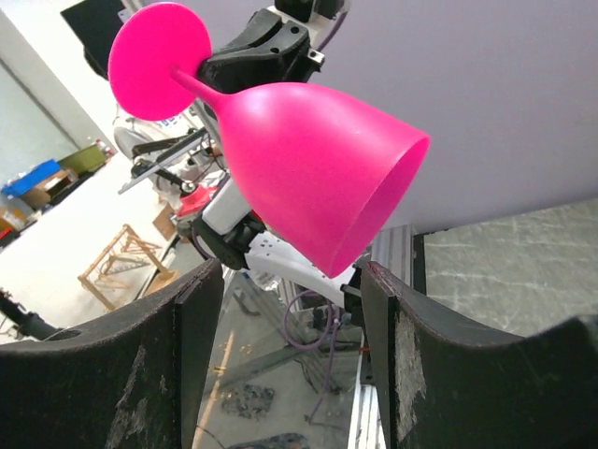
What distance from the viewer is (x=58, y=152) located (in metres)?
2.888

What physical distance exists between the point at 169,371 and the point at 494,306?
631 millimetres

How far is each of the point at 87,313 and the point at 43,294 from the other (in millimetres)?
312

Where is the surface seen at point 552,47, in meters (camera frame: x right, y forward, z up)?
(0.393, 0.578, 0.278)

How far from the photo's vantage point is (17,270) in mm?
2234

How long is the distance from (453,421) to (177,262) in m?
3.331

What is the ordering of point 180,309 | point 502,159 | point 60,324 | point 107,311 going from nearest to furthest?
point 180,309
point 502,159
point 60,324
point 107,311

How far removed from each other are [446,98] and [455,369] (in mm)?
686

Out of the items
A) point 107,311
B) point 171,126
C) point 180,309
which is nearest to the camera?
point 180,309

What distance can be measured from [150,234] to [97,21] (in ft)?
8.499

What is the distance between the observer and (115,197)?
2933 mm

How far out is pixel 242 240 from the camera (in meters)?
0.582

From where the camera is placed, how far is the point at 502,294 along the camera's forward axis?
0.618 m

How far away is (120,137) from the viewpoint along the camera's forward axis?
4.978 ft

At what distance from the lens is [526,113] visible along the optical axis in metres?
0.647

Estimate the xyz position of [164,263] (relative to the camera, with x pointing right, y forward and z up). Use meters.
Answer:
(-1.234, 3.205, -0.362)

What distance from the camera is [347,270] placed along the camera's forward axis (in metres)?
0.592

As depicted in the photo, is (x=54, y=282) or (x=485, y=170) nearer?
(x=485, y=170)

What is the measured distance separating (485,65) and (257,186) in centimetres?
59.6

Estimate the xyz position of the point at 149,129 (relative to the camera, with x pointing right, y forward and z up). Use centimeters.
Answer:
(-65.5, 152.5, 38.4)

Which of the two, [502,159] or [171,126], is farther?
[171,126]

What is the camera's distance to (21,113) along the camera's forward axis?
269.6 cm

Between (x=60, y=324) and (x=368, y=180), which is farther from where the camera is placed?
(x=60, y=324)
